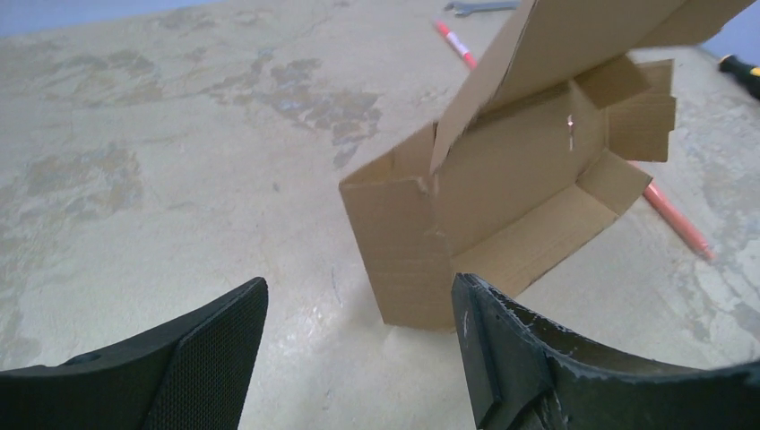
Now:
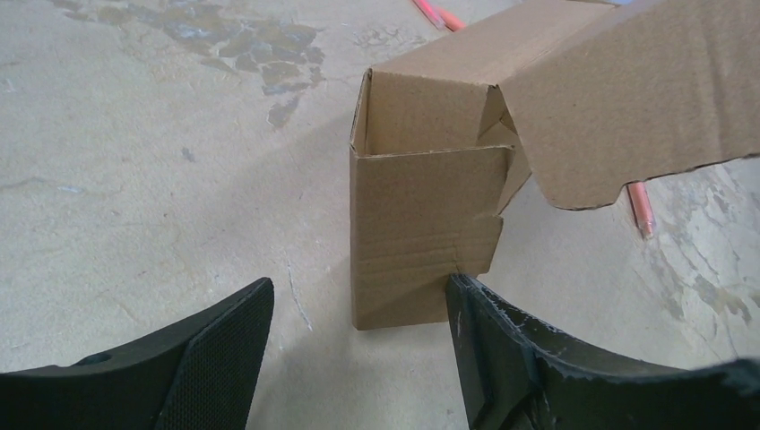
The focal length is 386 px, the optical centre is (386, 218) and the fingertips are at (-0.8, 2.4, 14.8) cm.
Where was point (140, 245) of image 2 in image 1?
[240, 243]
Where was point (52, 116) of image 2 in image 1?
[201, 166]
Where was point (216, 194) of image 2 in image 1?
[291, 213]
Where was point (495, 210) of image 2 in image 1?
[434, 228]
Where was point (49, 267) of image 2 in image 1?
[190, 253]
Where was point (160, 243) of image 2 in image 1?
[252, 243]
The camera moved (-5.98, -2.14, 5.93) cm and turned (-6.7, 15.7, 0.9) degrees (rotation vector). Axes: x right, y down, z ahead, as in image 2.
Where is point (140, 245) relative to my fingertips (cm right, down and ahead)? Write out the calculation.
In image 1: (240, 243)
Lens distortion: small
With the camera's turn undone = (240, 243) rotated by (6.7, -15.7, -0.9) degrees = (102, 201)
Shift in y = 201 - 245 = -44 px
Pixels from centre = 201 - 218 = -17 px
Depth = (focal length × move down - pixels from centre × move ahead) / shift = (386 × (-2.14) - (-17) × 5.93) / (-44) = (-826.04 - (-100.81)) / (-44) = -725.23 / (-44) = 16.5 cm
Right of the camera = (x - centre x) × depth / focal length = (140 - 386) × 16.5 / 386 = -10.5 cm
Down from the camera = (y - centre y) × depth / focal length = (245 - 218) × 16.5 / 386 = 1.2 cm
Offset = (right, down, depth) - fingertips = (-10.5, 1.2, 16.5) - (-0.8, 2.4, 14.8) = (-9.7, -1.2, 1.7) cm
Is that point where the fingertips would close? no
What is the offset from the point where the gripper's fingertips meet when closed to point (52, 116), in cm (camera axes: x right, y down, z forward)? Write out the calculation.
In image 1: (201, 166)
Lens distortion: small, but the shift is too small to rely on once the turn is undone
Estimated depth ≈ 19.2 cm
Right of the camera ≈ -16.8 cm
Down from the camera ≈ -5.1 cm
Offset = (right, down, depth) - fingertips = (-16.8, -5.1, 19.2) - (-0.8, 2.4, 14.8) = (-16.0, -7.5, 4.4) cm
Is that point where the fingertips would close? no
